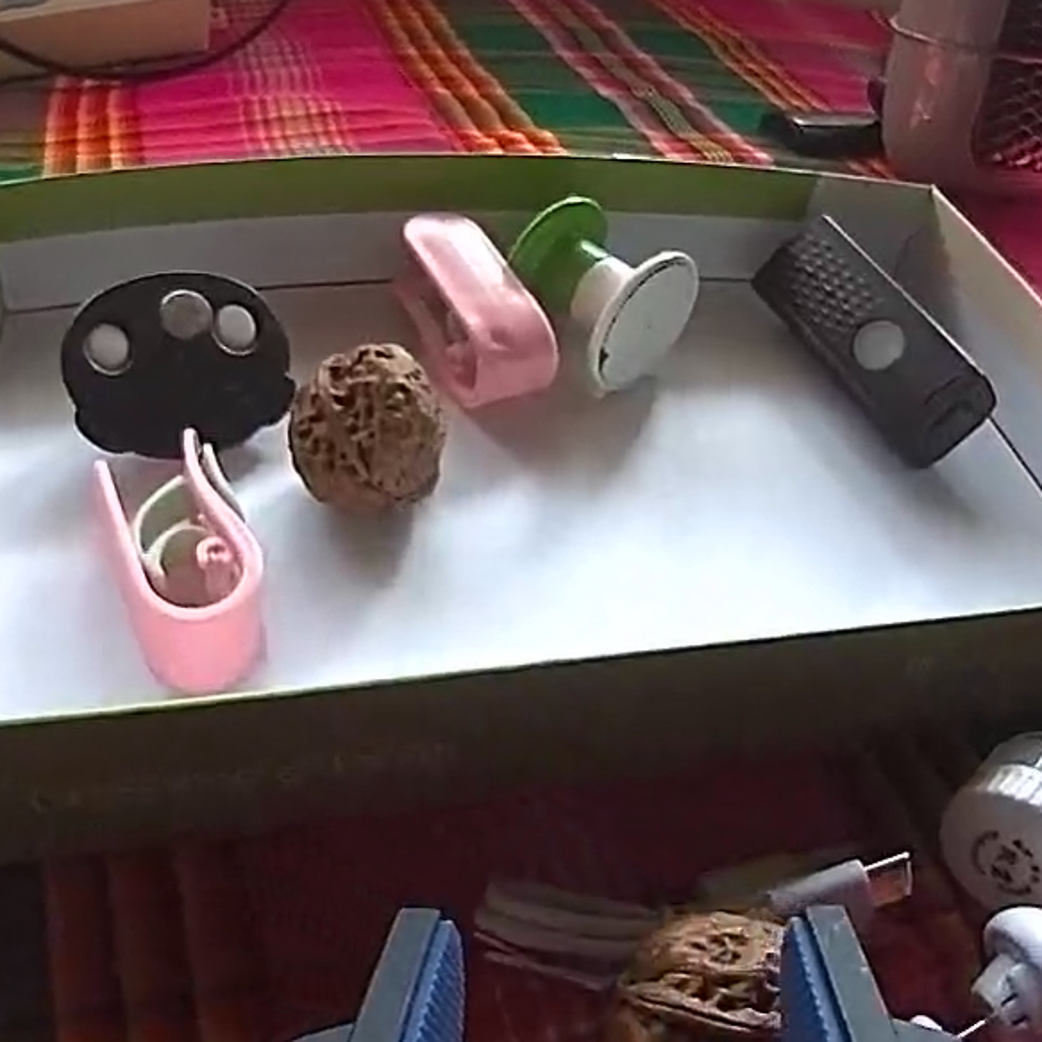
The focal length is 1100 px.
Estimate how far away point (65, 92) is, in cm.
30.5
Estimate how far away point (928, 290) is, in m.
0.28
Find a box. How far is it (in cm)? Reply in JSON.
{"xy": [701, 562], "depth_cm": 21.2}
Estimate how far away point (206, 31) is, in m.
0.33
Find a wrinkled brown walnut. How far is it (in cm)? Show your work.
Position in the image: (363, 424)
Endpoints: (367, 345), (367, 510)
Size in the image = 510 - 345 = 165 px
Physical size ~ 2.9 cm
Distance = focal length * physical size / size in the image = 1100 * 2.9 / 165 = 19.3 cm
